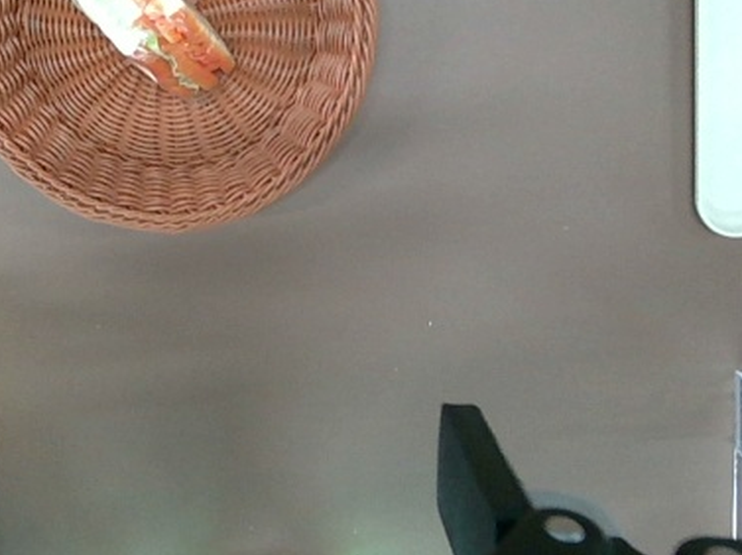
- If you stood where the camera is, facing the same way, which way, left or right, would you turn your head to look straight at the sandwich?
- Left
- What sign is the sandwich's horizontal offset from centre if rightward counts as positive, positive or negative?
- Negative
